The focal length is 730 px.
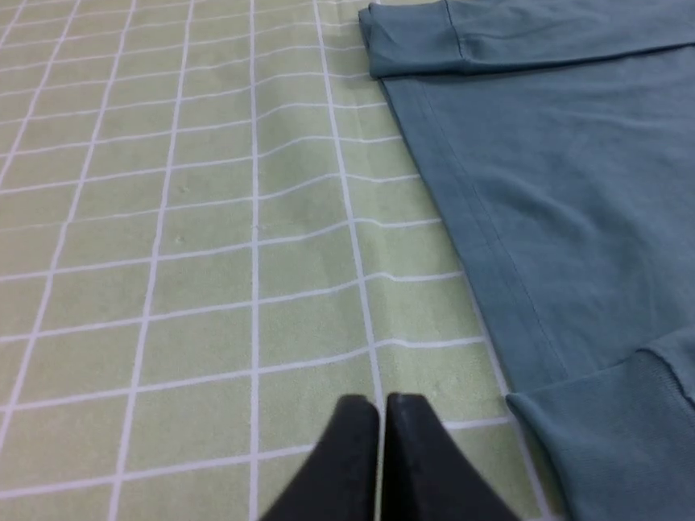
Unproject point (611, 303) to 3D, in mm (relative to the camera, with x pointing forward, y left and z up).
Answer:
(303, -111, -18)

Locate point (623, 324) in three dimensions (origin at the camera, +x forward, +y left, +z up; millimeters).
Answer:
(293, -112, -26)

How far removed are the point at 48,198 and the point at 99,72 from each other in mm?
143

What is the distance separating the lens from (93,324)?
0.327 metres

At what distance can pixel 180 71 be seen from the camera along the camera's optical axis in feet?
1.638

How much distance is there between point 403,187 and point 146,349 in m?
0.153

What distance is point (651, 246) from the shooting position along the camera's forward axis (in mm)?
326

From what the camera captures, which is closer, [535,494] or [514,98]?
[535,494]

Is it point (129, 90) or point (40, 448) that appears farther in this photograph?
point (129, 90)

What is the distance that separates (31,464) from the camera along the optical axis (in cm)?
27.5

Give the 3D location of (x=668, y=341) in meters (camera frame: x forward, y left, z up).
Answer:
(0.285, -0.127, -0.032)

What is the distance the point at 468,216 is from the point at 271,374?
0.129 m

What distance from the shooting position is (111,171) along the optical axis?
1.371 ft

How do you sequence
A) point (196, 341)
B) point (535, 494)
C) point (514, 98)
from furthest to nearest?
point (514, 98) > point (196, 341) > point (535, 494)

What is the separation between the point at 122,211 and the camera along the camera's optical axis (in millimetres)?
388

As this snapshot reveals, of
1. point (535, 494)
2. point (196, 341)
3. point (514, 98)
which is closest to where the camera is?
point (535, 494)

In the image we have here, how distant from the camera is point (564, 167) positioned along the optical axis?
37.0cm

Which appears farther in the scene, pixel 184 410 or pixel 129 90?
pixel 129 90

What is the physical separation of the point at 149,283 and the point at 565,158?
0.218 m

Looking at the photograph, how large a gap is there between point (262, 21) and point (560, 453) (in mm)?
408

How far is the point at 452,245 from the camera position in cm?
34.2

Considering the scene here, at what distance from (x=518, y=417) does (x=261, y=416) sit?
97 mm

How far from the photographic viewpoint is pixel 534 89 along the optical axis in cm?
42.2
